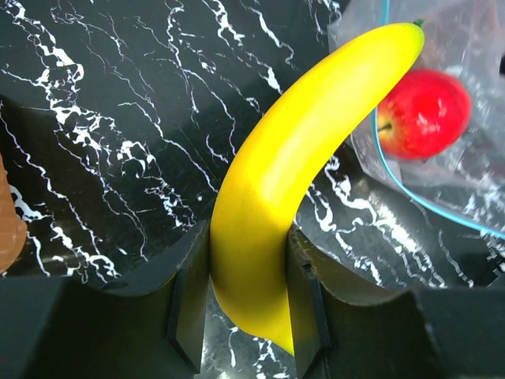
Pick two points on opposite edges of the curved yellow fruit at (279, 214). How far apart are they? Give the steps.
Real size ≈ 13.6 cm
Edges: (234, 323), (354, 38)
Size in pixels = √((354 - 234)² + (323 - 38)²) = 309 px
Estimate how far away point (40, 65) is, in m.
0.357
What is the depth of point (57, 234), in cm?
33.5
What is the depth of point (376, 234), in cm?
36.3
